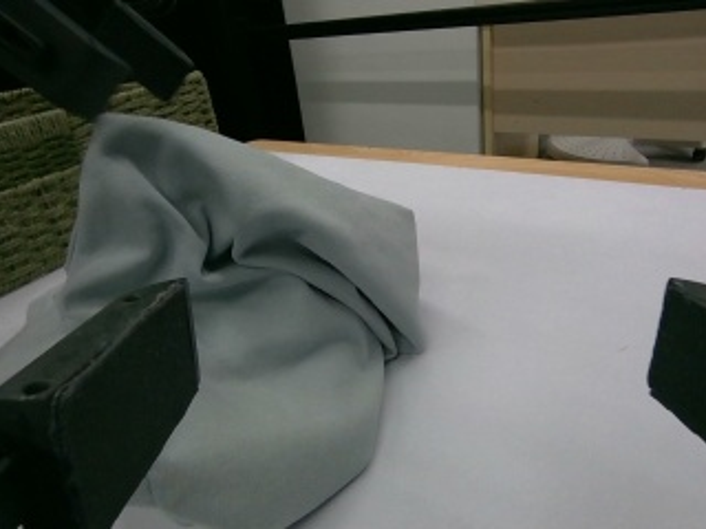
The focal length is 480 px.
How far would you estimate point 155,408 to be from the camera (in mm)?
76

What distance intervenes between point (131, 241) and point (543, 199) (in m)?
0.317

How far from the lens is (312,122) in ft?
6.116

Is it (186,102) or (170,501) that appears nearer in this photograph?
(170,501)

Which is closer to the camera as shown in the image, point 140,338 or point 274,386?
point 140,338

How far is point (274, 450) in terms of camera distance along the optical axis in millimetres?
197

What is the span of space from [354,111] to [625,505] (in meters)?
1.709

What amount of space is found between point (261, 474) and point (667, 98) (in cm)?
140.0

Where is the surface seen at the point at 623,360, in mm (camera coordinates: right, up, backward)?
(134, -48, -229)

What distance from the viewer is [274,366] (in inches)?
8.99

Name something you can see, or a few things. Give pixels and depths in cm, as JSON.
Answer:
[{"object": "cloth", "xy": [243, 287], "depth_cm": 23.6}]

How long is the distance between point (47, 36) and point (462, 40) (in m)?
1.460

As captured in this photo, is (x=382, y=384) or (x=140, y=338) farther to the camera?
(x=382, y=384)

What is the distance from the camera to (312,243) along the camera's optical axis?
0.230 m

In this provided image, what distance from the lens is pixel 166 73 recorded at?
9.23 inches

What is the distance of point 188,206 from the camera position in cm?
23.0

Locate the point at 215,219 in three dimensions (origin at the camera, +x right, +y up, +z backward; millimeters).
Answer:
(-65, 21, -230)

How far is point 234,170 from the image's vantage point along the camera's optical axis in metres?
0.228
